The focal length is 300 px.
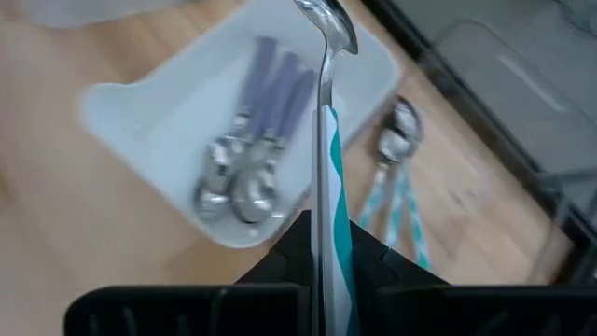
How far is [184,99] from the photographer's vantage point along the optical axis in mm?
271

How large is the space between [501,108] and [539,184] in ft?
0.317

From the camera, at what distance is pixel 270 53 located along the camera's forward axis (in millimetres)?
303

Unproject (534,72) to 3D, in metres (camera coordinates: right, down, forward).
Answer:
(0.317, -0.130, 0.399)

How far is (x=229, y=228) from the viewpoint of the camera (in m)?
0.250

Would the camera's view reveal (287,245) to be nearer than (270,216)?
Yes

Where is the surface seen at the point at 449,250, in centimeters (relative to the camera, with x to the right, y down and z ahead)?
(15.0, 8.0, 29.7)

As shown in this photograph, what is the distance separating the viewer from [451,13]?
391mm

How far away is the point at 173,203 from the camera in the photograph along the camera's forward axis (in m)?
0.248

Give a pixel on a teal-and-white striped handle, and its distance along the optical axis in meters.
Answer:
(333, 177), 0.086 meters

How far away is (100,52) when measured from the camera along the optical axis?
0.879ft

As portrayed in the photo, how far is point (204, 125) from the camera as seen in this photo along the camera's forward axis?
269 millimetres

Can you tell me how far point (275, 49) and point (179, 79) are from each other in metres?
0.099

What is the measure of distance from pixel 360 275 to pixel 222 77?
0.259m

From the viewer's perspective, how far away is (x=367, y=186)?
11.63 inches

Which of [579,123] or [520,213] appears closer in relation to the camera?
[520,213]

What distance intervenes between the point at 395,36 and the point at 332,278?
1.178 feet

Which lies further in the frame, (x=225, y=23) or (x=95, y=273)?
(x=225, y=23)
